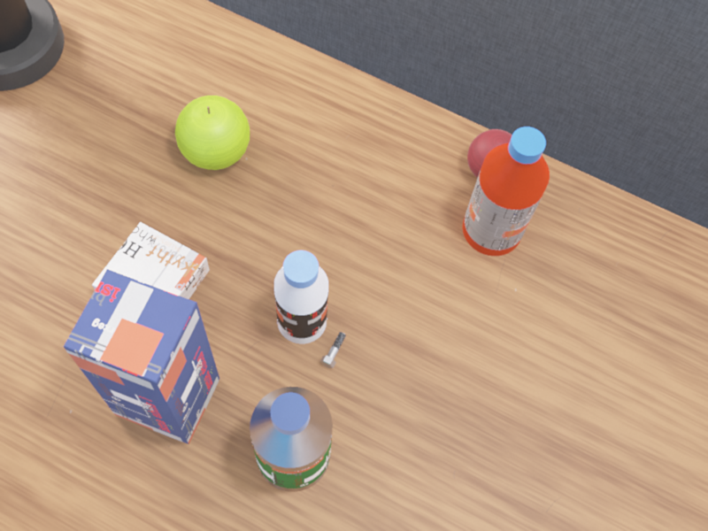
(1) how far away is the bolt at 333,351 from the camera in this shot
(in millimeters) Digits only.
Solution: 826
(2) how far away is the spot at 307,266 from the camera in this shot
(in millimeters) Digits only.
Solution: 735
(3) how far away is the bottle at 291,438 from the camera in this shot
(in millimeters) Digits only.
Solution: 673
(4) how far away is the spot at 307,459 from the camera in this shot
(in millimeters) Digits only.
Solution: 687
